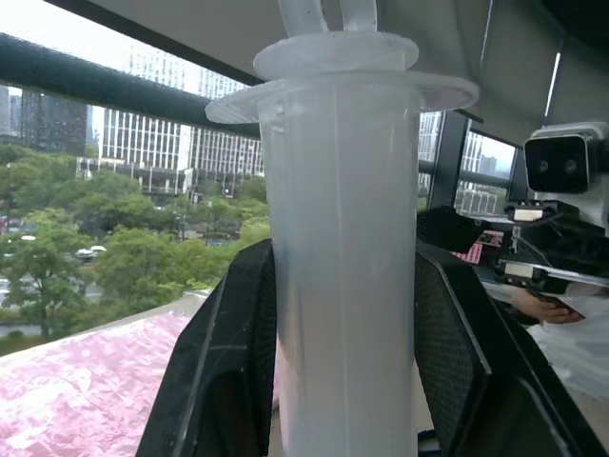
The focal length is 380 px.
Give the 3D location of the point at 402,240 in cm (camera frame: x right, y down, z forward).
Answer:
(2.2, 0.3, 8.4)

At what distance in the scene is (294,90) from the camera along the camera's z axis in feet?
0.249

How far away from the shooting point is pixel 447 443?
70 millimetres

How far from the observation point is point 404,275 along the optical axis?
0.280 feet

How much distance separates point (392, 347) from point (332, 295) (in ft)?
0.066

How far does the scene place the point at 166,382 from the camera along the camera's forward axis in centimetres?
6.1

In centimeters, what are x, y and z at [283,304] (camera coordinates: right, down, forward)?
(-0.5, 1.8, 8.8)

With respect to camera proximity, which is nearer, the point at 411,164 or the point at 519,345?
the point at 519,345

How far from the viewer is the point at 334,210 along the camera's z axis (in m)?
0.079

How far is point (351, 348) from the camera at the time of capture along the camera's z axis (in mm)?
83

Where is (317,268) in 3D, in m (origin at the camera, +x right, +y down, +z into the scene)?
(0.003, 0.008, 0.081)

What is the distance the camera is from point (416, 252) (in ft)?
0.295

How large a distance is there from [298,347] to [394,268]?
0.029m

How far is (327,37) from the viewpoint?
0.076 metres

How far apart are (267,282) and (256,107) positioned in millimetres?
41

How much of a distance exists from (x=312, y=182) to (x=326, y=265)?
0.058 ft

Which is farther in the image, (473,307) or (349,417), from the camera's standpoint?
(349,417)

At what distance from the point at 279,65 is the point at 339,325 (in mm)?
59

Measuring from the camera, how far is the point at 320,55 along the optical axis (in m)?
0.077

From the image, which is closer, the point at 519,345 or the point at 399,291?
the point at 519,345
